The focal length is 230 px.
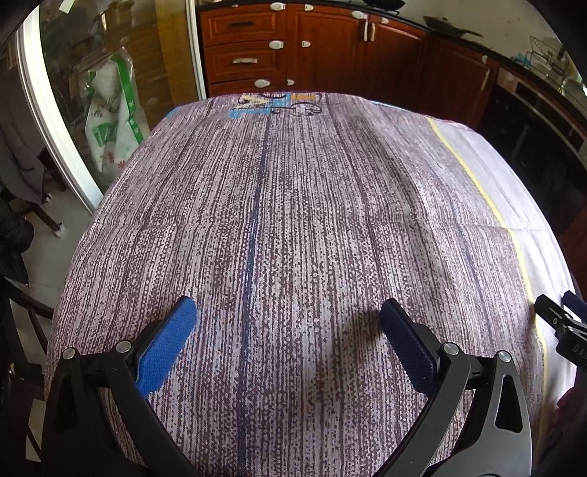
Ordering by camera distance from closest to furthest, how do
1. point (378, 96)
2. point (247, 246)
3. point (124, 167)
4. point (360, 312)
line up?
1. point (360, 312)
2. point (247, 246)
3. point (124, 167)
4. point (378, 96)

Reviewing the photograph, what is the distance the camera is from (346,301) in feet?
0.383

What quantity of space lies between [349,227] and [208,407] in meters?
0.135

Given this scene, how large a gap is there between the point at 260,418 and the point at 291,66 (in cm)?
127.1

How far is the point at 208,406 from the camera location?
0.082 metres

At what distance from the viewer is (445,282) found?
0.395ft

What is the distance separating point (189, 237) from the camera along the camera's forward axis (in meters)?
0.139

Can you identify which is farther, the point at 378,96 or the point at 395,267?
the point at 378,96

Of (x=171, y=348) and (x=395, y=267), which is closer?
(x=171, y=348)

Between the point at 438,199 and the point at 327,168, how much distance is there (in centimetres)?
10.0

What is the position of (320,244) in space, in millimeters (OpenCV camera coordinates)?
(21, 4, 138)

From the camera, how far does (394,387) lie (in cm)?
8.7

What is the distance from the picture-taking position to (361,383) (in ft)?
0.297

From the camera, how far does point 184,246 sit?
135mm

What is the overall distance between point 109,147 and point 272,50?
867mm

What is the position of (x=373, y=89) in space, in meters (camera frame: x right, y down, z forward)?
(0.486, -0.839, 1.003)

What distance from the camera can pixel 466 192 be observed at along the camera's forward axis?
17.5 centimetres
